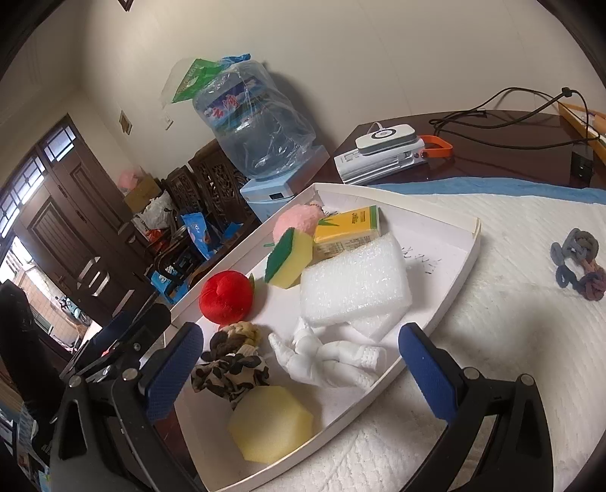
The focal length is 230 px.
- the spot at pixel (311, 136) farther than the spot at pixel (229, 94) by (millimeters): 147
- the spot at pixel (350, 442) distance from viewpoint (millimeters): 123
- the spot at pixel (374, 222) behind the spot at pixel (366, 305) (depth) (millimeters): 74
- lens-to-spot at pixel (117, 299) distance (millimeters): 2165
